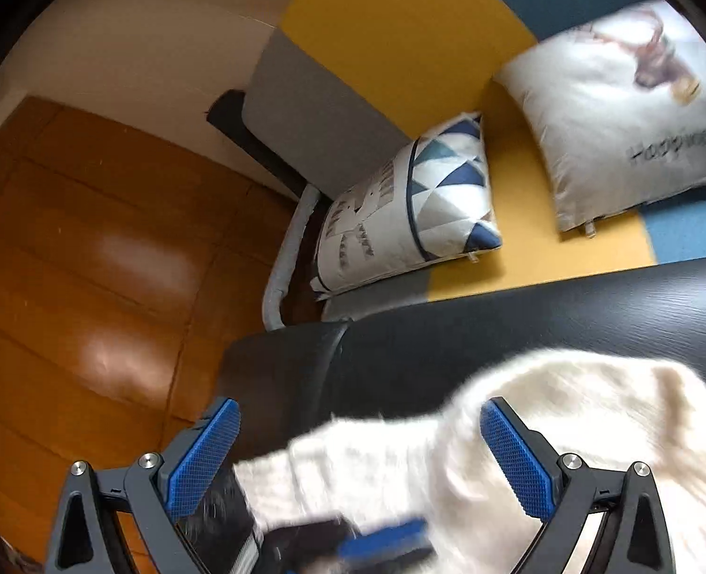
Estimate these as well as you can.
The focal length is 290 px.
Can you tell how far pixel (184, 127) is from the camera? Reply in plain English.

It's roughly 93.9 cm from the lens.

Can you tell how far pixel (391, 178) is from the camera? Reply in plain English.

It's roughly 53.1 cm from the lens.

Can you tell how far pixel (597, 321) is from the camera? Reply in plain English.

It's roughly 10.4 cm from the lens.

Can you tell how far pixel (223, 301) is from the camera? Reply in plain English.

It's roughly 105.4 cm from the lens.

Can you tell how far pixel (233, 495) is from the camera? Reply in plain English.

It's roughly 15.4 cm from the lens.

